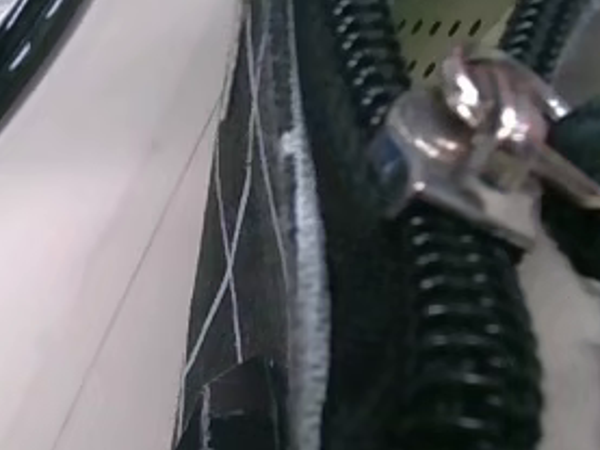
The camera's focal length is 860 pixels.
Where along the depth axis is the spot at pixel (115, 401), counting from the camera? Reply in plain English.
About 8.2 in from the camera.
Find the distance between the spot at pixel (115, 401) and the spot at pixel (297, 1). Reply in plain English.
That's roughly 6.0 in.
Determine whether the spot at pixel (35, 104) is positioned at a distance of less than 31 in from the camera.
Yes
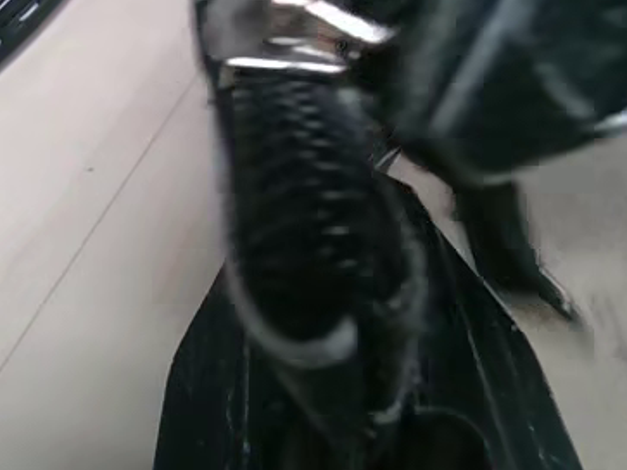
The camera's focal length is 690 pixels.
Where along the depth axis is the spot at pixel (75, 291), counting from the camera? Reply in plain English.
About 8.3 in from the camera.
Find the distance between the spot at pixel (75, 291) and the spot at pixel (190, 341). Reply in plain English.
That's roughly 6.0 in.
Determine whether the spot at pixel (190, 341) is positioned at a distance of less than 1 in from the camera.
No
